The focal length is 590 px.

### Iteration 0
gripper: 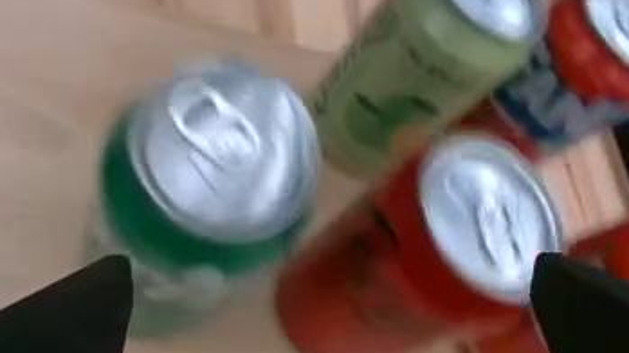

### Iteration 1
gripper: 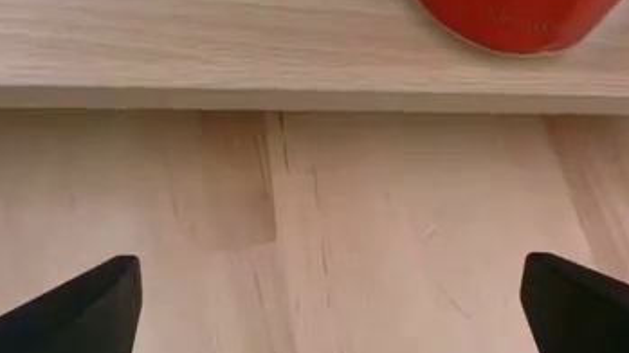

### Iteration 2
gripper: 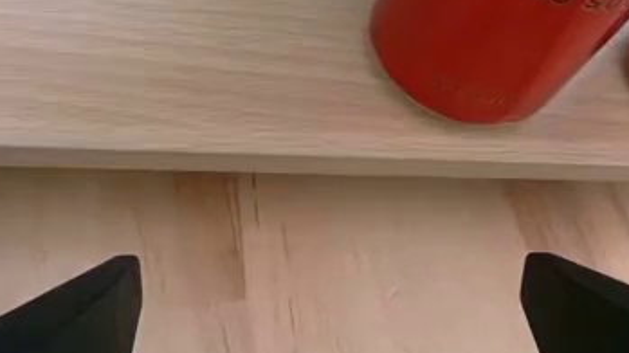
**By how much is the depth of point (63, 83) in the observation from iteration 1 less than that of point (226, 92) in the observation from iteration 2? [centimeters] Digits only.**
2.5

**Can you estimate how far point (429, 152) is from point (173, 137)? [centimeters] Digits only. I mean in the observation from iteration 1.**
9.2

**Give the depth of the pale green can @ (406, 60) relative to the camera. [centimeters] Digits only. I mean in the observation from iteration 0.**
25.1

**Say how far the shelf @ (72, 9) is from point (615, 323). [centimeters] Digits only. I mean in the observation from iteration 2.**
16.8

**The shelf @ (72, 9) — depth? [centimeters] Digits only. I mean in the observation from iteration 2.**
17.9

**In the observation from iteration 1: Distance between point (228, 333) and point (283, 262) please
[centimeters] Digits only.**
2.9

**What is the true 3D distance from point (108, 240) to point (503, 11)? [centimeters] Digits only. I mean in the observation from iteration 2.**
13.8

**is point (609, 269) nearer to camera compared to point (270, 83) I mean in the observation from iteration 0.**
No

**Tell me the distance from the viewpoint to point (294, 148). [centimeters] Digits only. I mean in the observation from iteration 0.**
16.2

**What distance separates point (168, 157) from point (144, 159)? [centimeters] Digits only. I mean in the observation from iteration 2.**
0.7

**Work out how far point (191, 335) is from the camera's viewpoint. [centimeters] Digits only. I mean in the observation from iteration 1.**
17.3

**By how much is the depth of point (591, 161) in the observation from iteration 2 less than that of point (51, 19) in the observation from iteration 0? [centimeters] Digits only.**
8.8

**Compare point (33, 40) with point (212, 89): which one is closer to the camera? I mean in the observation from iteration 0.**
point (212, 89)

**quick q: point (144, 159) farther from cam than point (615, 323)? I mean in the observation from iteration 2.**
Yes

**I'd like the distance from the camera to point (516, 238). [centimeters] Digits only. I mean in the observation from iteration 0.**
18.8

